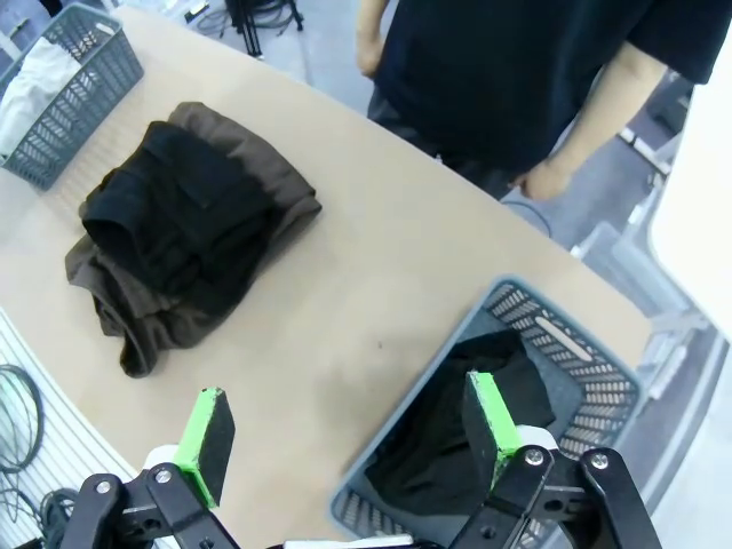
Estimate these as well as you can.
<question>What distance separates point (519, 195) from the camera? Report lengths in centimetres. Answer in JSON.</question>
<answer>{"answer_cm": 152}</answer>
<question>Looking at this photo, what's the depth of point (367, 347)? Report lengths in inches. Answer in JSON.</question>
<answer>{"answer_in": 20}</answer>
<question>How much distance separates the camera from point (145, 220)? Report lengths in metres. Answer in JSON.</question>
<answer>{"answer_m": 0.41}</answer>
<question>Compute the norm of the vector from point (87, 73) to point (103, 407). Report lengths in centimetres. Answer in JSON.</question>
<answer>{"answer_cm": 51}</answer>
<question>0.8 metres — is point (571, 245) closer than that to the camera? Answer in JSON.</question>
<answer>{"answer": false}</answer>
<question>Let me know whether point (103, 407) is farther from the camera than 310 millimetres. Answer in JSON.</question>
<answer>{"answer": true}</answer>
